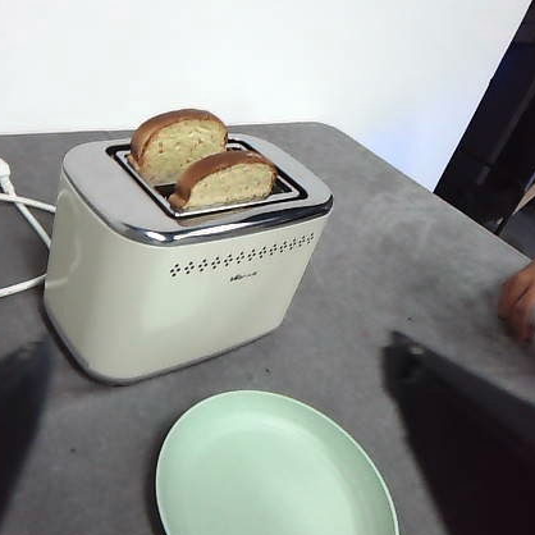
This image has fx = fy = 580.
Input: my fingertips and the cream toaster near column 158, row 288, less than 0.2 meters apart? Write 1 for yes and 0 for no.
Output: 0
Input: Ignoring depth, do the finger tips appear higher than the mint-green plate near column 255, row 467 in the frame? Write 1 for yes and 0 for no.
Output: 1.
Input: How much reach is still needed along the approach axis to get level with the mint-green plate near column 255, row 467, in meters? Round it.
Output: Close to 0.28 meters.
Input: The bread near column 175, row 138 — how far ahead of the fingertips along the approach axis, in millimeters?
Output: Close to 404 millimeters.
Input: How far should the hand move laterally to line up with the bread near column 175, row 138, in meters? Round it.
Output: About 0.04 meters to the left, I think.
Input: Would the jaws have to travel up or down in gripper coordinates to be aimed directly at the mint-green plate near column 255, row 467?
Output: Move down.
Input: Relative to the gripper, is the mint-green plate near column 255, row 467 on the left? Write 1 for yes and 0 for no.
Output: 0
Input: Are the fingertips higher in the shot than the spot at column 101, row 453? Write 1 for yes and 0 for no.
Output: 1.
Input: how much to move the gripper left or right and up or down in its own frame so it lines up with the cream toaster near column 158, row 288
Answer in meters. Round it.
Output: It's 0.05 meters to the left and 0.13 meters down.
